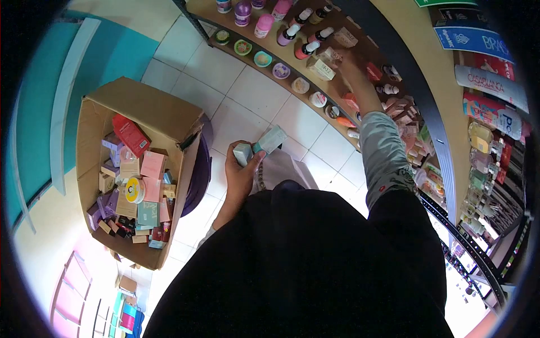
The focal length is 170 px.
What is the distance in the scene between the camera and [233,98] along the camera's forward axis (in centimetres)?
86.7

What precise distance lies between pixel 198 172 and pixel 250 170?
0.966ft

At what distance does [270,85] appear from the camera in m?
0.85

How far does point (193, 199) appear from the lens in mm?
594

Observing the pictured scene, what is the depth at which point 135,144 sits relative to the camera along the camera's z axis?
403mm

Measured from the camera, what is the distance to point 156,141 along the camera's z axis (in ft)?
1.53

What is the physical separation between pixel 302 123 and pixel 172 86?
2.593ft

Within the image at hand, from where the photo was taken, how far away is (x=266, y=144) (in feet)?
1.13

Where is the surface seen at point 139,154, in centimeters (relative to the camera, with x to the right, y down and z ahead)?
(-40.9, -6.4, 42.3)

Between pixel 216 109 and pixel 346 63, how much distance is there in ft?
2.44

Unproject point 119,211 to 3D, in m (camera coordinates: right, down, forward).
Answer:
(-0.528, 0.127, 0.419)

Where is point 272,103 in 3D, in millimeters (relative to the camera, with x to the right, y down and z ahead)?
(8, -400, 906)

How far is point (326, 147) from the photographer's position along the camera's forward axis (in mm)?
1086

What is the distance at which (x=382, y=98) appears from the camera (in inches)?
17.40

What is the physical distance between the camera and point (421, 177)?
1.844 ft

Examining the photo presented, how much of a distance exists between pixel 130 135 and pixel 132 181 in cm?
15.1

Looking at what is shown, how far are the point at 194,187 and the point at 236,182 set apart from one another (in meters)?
0.31
